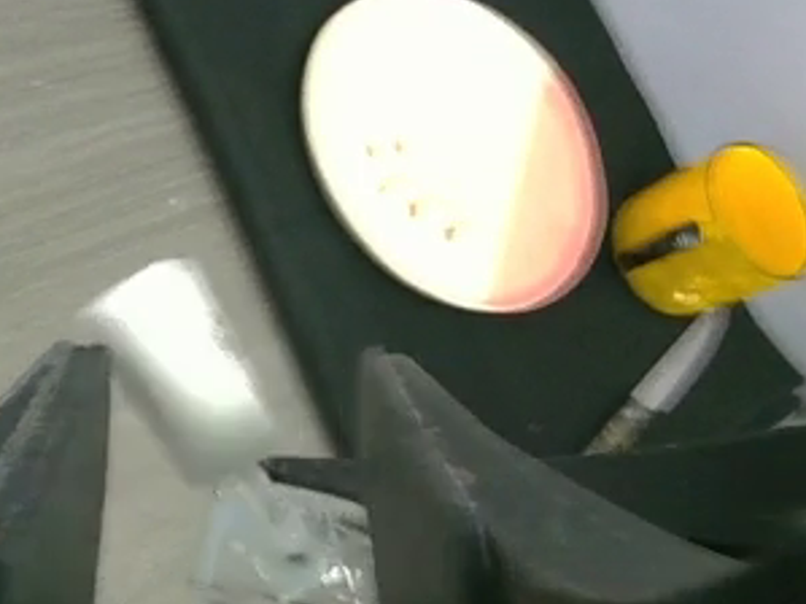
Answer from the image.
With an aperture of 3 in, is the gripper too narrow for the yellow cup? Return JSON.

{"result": true}

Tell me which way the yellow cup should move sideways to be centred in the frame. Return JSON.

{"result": "left"}

